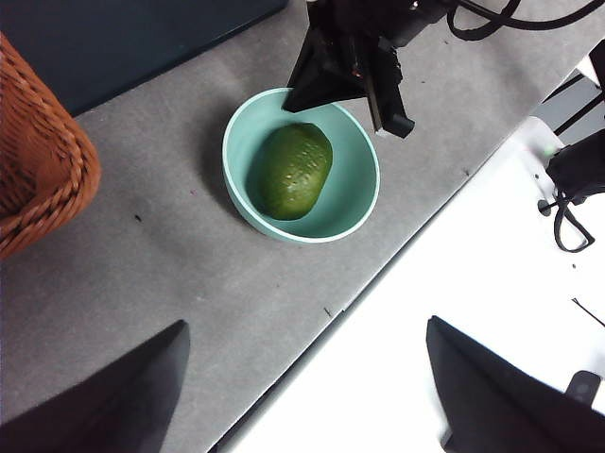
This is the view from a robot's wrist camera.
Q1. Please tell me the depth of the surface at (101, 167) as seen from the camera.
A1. 30.3 cm

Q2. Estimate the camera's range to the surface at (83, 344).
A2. 26.8 cm

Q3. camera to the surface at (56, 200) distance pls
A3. 22.7 cm

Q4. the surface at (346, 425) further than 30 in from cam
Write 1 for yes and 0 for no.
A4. 0

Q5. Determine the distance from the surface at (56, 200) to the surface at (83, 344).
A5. 9.6 cm

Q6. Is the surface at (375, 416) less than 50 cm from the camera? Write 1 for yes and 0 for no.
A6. 1

